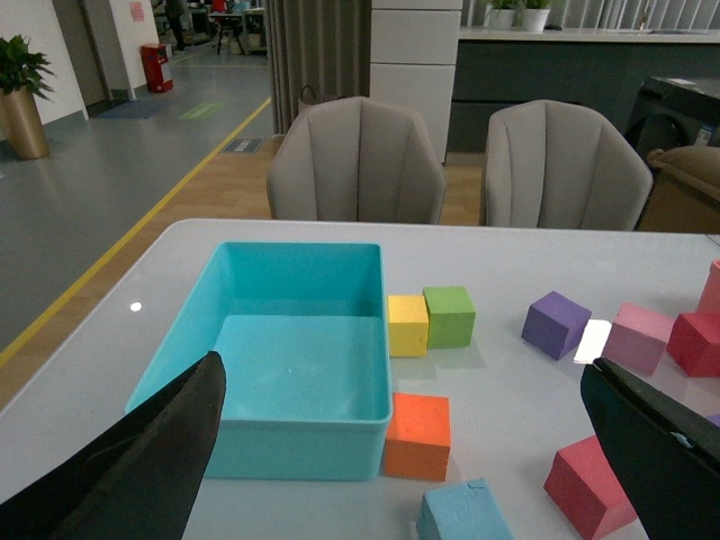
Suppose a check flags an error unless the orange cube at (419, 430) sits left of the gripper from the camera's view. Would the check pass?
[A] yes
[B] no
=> B
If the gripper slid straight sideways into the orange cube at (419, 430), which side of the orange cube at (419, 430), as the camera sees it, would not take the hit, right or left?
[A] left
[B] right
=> B
